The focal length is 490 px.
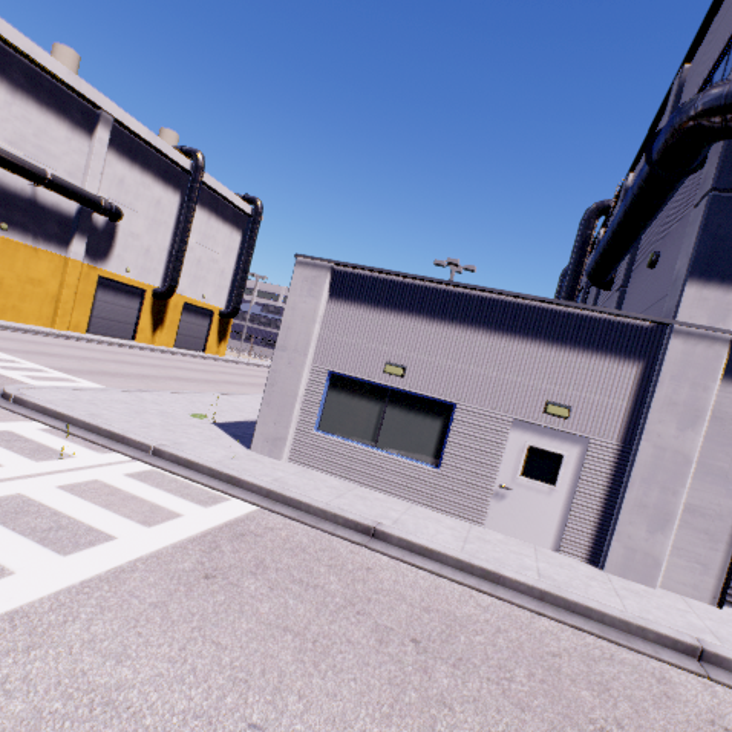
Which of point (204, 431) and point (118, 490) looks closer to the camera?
point (118, 490)

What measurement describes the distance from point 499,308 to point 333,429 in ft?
15.3

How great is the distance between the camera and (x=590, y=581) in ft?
28.9

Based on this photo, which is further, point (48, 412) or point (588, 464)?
point (48, 412)

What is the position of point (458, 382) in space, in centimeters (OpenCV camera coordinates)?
(199, 38, 1084)

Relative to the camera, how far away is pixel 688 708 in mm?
5877

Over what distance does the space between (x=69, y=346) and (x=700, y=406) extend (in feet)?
94.3

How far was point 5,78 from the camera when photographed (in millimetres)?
26799

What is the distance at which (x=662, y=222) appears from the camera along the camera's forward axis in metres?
14.4

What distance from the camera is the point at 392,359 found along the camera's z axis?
1129 cm

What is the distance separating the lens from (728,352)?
9544mm

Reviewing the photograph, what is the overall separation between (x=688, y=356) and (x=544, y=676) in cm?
663

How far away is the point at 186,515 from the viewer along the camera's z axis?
752 centimetres

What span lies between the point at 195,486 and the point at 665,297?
11003 mm

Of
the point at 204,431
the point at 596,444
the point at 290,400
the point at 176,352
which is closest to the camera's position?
the point at 596,444

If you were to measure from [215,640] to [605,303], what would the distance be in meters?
21.3

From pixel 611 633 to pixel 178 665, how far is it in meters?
6.25

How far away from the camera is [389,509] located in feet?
32.8

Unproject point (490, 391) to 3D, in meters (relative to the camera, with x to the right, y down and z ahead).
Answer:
(2.63, 0.57, 10.65)

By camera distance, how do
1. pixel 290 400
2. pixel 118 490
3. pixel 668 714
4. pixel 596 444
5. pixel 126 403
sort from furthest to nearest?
pixel 126 403 → pixel 290 400 → pixel 596 444 → pixel 118 490 → pixel 668 714

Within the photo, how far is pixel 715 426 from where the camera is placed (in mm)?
9492

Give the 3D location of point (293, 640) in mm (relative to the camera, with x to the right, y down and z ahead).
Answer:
(-775, 2903, 4997)

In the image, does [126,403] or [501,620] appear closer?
[501,620]
